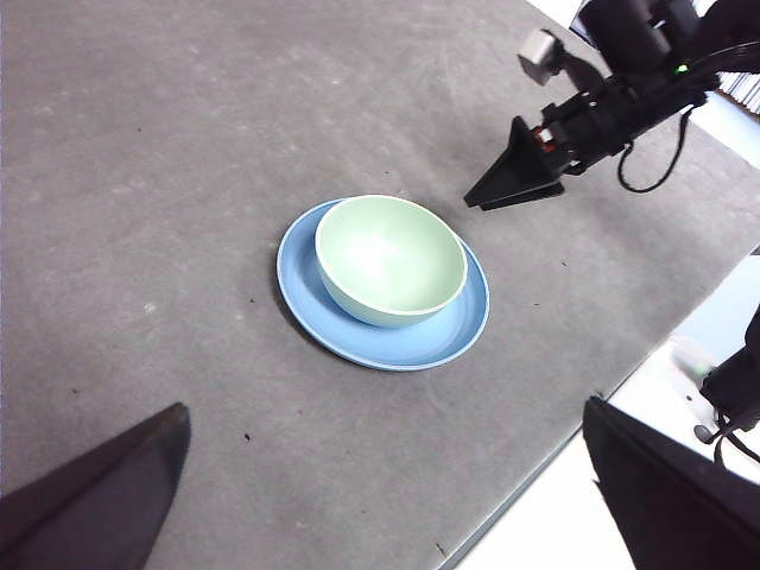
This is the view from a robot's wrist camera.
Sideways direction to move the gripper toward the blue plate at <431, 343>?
right

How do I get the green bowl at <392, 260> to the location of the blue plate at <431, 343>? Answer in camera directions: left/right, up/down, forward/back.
3.4 cm to the right; 7.5 cm down; 4.9 cm back

